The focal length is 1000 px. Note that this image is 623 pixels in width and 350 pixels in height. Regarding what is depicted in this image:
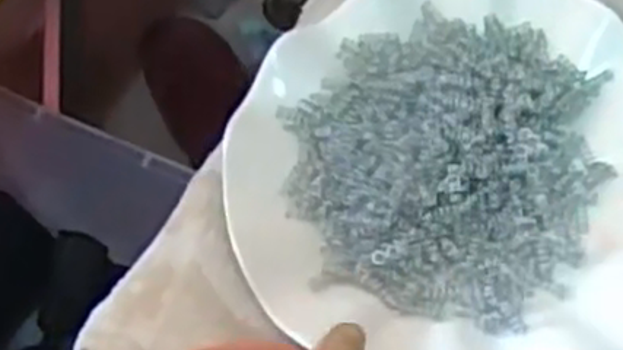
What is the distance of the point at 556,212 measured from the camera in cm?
39.0

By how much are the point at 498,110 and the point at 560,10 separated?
0.06m

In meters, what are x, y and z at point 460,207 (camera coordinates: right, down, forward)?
(0.056, 0.012, 0.378)

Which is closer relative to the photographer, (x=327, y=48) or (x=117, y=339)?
(x=117, y=339)

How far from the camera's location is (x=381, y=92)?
1.306ft

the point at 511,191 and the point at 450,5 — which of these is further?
the point at 450,5

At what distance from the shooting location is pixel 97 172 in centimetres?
71.8

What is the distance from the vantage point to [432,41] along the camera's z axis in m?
0.41

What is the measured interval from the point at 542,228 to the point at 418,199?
0.165 ft

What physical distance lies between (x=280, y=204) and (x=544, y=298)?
0.345ft

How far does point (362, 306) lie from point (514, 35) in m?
0.13

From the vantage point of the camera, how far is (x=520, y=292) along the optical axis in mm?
373

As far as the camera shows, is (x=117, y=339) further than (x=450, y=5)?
No

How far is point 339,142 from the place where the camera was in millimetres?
390

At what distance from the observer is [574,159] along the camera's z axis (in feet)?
1.31

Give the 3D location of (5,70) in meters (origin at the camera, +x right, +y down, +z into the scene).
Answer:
(-0.242, -0.082, 0.786)

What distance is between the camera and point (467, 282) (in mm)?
374

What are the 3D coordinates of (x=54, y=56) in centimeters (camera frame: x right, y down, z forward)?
(-20.3, -9.4, 78.9)

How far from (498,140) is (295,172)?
0.08 meters

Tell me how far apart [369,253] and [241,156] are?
0.06 m

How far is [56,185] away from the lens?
69.9cm
